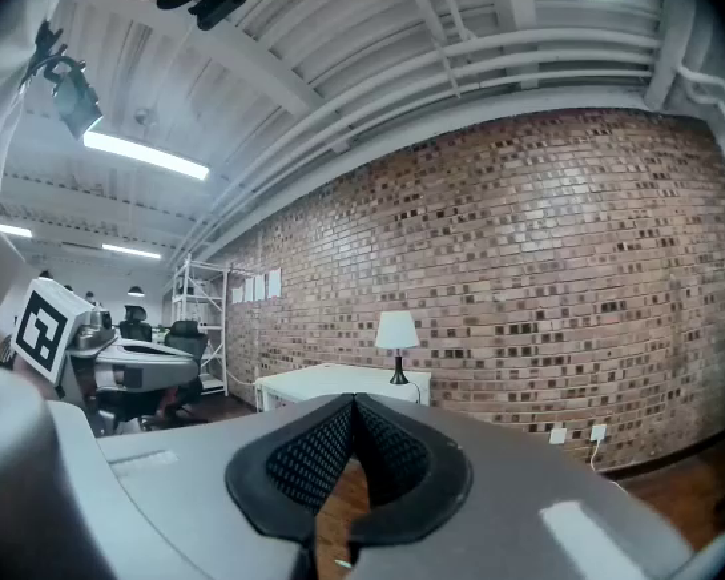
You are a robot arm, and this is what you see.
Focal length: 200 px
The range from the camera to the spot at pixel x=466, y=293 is 106.5 cm.
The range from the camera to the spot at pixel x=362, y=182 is 154.3 cm.
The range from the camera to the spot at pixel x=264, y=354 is 196.5 cm.
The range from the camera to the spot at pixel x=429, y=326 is 115.1 cm.
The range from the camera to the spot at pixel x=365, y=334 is 136.4 cm.
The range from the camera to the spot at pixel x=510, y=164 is 97.5 cm.
